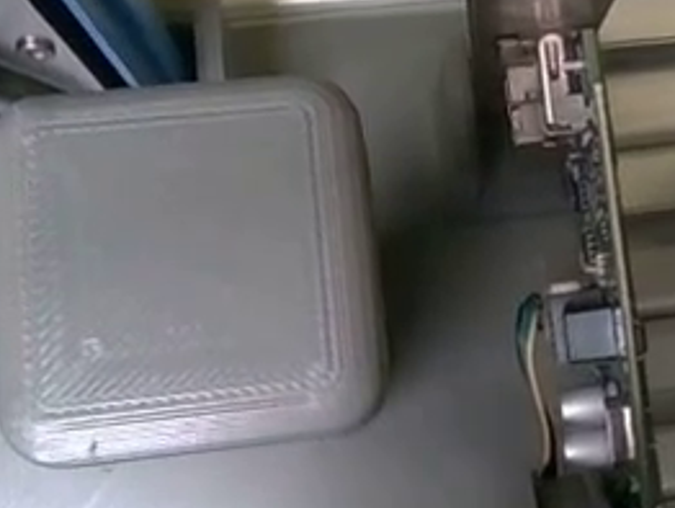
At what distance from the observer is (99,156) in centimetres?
7.9

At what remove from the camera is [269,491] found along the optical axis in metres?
0.21

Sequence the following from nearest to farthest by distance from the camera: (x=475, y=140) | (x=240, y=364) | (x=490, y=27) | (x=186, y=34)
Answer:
(x=240, y=364), (x=490, y=27), (x=186, y=34), (x=475, y=140)

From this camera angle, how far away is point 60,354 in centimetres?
7.7

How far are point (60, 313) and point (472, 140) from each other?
0.16m

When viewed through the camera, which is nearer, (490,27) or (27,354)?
(27,354)

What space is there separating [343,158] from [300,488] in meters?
0.14

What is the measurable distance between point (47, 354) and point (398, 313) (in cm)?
14.5

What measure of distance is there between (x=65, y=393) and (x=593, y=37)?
3.35 inches

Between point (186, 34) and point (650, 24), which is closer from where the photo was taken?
point (186, 34)

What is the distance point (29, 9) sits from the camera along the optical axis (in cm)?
13.0

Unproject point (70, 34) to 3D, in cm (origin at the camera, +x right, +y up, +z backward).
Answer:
(-3.4, 2.9, -14.1)

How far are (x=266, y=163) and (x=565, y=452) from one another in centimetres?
8.2

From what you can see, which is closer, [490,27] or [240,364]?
[240,364]

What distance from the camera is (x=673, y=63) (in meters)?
0.23

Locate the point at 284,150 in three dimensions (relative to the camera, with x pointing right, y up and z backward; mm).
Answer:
(-4, 8, -78)

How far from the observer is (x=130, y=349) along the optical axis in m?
0.08

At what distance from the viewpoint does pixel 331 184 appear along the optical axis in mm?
78

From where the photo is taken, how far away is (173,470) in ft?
0.70

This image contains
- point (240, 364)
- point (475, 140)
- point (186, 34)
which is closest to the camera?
point (240, 364)

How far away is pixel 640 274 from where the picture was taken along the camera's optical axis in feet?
0.72

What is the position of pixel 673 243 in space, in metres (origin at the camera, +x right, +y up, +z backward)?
(0.075, 0.002, -0.219)

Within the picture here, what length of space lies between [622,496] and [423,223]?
9.7 centimetres
